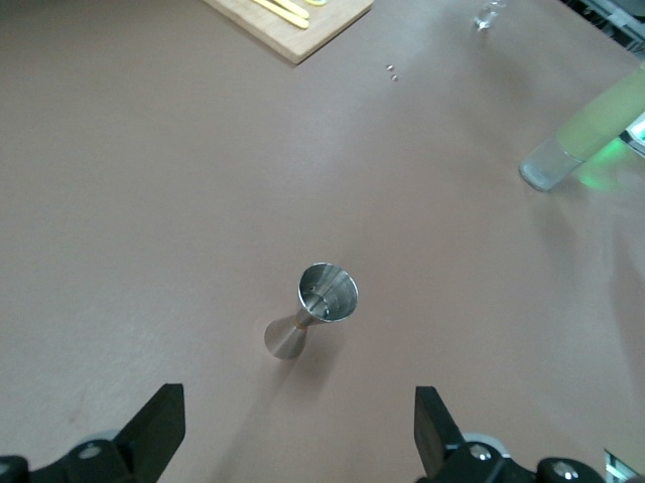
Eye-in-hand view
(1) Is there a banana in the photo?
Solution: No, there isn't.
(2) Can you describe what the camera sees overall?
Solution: The camera looks down at a smooth, light-coloured surface with a metal double-ended measuring cup standing near the middle. Part of a wooden board is at the top, and a tall glass of something pale green is at the right. Black gripper parts show along the bottom edge.
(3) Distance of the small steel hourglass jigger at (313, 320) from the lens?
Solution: I'd say 11.3 in.
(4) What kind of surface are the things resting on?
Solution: They are on a smooth, plain surface with a pinkish-beige colour.
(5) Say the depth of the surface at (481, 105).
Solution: It's about 30.9 in away.
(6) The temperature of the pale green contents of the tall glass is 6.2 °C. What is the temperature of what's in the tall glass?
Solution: The pale green contents are at 6.2 °C.
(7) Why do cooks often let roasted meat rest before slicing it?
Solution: Resting helps the meat keep more of its juices when it is cut.
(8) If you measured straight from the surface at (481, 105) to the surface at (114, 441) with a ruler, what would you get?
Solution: I'd say 33.2 in.
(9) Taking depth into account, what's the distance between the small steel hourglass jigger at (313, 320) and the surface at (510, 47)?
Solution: Approximately 41.1 in.
